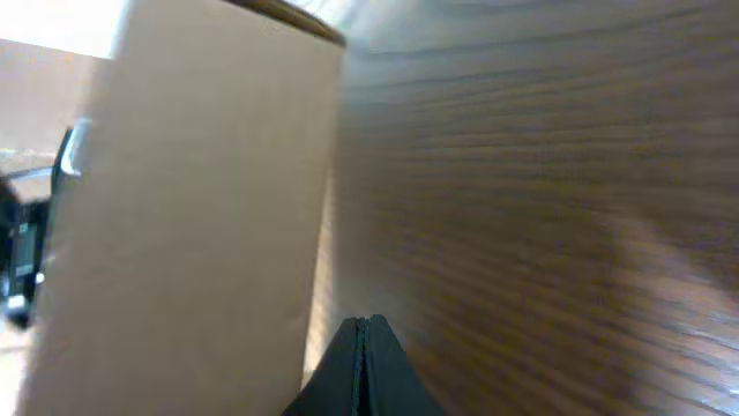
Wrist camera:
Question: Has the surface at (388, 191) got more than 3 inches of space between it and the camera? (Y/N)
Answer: Y

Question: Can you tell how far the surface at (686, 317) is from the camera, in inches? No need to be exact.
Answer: 4 inches

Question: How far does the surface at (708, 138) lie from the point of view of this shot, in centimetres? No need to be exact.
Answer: 9 centimetres

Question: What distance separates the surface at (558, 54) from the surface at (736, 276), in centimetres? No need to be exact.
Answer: 8 centimetres

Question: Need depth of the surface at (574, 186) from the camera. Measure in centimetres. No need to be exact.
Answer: 12 centimetres

